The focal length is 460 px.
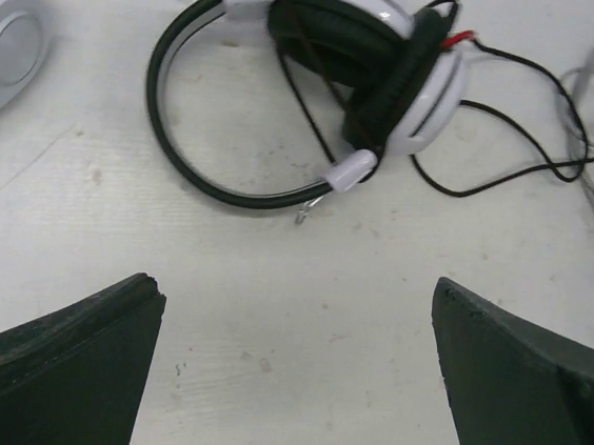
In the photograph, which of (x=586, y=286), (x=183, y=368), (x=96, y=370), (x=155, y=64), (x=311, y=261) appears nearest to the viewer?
(x=96, y=370)

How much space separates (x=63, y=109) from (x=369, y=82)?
0.670ft

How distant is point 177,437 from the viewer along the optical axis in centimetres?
32.1

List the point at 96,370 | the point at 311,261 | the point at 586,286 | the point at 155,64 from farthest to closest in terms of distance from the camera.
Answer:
1. the point at 586,286
2. the point at 311,261
3. the point at 155,64
4. the point at 96,370

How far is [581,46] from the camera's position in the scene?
1.422 feet

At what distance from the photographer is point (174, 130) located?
328mm

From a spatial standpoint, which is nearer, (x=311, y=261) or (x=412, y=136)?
(x=412, y=136)

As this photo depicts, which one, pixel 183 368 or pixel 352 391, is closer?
pixel 183 368

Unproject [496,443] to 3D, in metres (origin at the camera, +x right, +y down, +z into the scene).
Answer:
(0.042, 0.046, 0.093)

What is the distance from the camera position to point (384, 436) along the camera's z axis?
1.193 feet

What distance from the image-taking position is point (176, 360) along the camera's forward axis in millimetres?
323

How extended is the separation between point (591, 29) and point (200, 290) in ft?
1.452

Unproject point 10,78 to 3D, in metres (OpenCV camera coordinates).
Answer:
(-0.167, -0.084, 0.269)

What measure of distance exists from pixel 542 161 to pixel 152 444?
1.328 feet

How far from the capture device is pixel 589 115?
0.434m

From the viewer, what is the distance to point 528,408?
80 millimetres

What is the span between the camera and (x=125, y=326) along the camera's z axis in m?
0.122

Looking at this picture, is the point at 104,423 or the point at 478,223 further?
the point at 478,223

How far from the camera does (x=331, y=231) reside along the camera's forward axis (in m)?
0.358

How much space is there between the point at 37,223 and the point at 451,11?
1.019 feet

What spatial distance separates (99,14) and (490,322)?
1.072ft

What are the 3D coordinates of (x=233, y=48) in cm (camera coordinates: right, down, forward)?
(-4.7, -12.9, 34.1)

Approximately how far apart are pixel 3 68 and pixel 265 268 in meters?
0.204
